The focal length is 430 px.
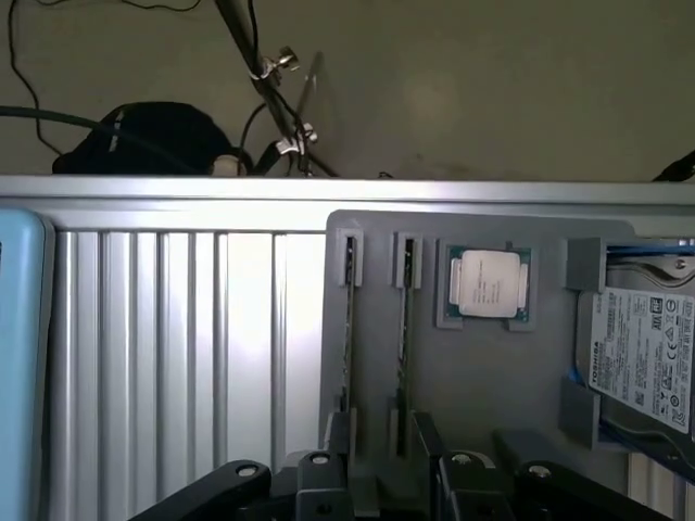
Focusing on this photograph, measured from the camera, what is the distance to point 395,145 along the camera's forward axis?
3.741ft

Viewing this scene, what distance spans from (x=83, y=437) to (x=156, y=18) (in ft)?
3.959

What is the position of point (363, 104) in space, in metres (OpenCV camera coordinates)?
(0.044, -0.430, 1.140)

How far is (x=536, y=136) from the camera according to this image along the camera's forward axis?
1.146 metres

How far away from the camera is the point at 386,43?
44.95 inches

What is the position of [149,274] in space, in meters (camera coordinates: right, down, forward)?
(-0.135, 0.006, 0.291)

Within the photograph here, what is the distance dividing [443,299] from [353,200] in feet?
0.294

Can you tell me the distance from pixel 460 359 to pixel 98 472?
259mm

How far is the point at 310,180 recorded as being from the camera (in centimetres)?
29.0

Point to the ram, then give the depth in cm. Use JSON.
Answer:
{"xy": [404, 327], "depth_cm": 27.5}

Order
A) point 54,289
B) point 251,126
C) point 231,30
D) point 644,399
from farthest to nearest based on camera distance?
point 251,126 > point 231,30 > point 54,289 > point 644,399

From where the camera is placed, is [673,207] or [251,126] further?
[251,126]

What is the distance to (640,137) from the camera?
1149mm

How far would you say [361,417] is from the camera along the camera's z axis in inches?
11.00

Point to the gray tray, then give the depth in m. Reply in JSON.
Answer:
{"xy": [479, 380], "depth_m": 0.283}

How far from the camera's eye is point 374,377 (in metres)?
0.279

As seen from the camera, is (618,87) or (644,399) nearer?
(644,399)

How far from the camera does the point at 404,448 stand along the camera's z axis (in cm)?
26.9

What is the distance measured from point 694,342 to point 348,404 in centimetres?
17.7

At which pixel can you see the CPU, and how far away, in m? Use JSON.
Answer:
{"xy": [488, 284], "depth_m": 0.269}
